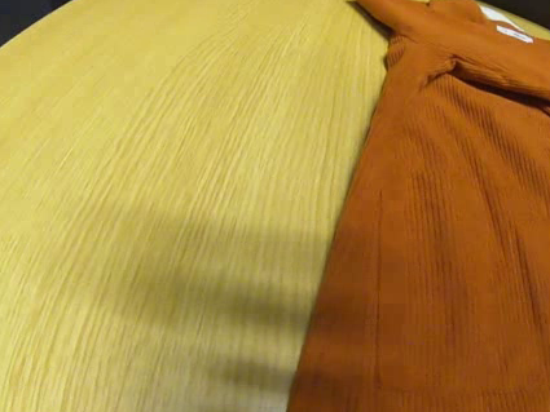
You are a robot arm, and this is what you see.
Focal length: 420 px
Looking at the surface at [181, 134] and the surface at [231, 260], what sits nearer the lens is the surface at [231, 260].
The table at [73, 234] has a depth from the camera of 7.2 in.
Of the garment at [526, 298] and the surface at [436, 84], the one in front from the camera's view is the garment at [526, 298].
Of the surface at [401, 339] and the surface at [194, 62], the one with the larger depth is the surface at [194, 62].
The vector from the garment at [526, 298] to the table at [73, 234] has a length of 8.8 in.
